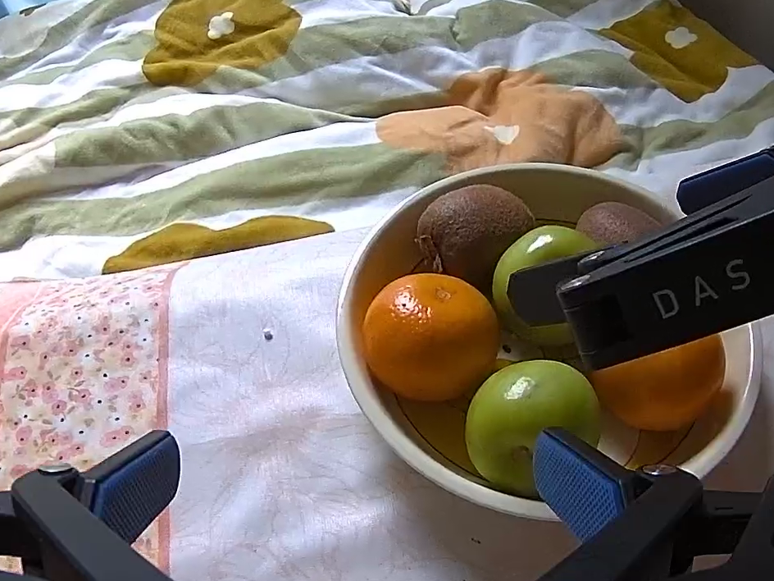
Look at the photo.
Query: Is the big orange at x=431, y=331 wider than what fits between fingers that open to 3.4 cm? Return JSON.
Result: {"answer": true}
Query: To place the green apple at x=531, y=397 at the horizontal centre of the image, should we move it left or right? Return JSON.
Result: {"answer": "left"}
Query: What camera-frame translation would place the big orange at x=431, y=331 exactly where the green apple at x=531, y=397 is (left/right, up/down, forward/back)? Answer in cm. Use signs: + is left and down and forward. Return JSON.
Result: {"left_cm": -3.4, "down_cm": 2.3, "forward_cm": -2.9}
